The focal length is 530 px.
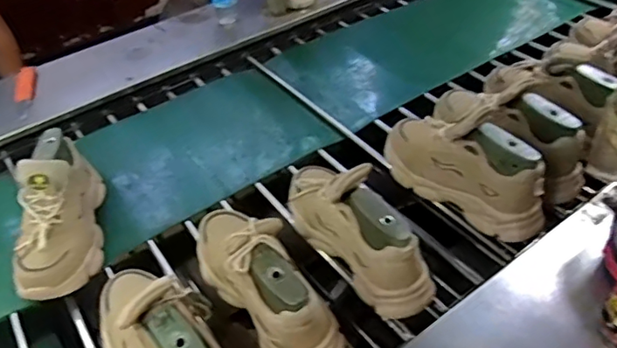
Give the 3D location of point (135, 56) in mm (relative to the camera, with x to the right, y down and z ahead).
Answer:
(-400, -273, 1240)

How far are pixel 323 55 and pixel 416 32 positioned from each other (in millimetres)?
325

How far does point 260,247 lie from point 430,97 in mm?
613

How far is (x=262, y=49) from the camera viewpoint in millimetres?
1308

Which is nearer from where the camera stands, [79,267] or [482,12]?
[79,267]

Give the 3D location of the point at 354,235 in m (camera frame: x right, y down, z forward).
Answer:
(0.062, 0.084, 0.726)

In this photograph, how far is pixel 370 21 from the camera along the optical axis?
1.430 meters

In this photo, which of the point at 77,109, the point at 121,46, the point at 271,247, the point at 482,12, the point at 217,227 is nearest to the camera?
the point at 271,247

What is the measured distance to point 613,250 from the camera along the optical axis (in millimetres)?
702

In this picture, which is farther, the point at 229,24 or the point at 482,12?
the point at 482,12

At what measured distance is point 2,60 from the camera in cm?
141.6

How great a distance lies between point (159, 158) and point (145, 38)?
424 mm

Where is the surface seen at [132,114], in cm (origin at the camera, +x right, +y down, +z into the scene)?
(-37.7, -12.6, 114.5)

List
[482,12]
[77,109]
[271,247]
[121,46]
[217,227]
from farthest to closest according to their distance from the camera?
1. [482,12]
2. [121,46]
3. [77,109]
4. [217,227]
5. [271,247]

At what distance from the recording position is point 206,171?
989 mm

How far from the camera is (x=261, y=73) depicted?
1.236 metres

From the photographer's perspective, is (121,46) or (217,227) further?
(121,46)

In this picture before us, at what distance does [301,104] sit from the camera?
3.718ft

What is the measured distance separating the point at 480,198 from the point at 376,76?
1.674 ft

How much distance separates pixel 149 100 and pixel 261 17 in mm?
367

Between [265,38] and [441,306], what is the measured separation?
0.844 m

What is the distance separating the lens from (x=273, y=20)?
53.00 inches

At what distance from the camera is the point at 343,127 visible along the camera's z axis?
105.7 centimetres
